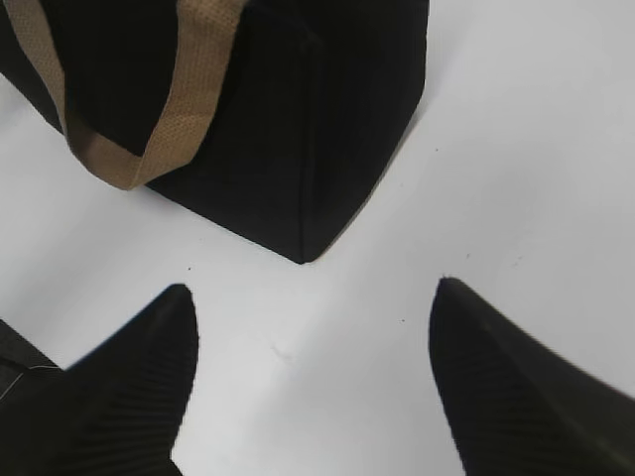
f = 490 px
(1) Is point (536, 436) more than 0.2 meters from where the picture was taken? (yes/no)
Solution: No.
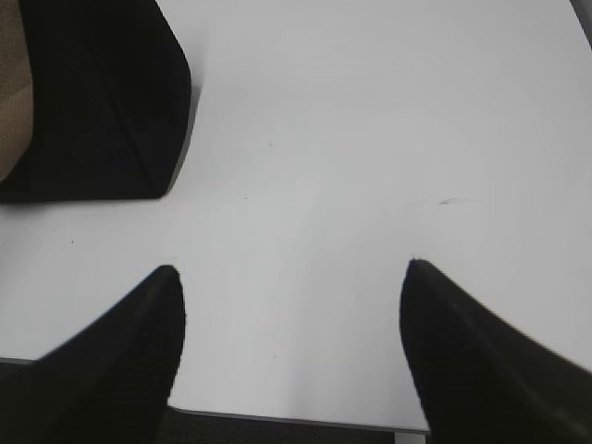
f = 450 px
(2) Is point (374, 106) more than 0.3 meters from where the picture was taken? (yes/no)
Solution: Yes.
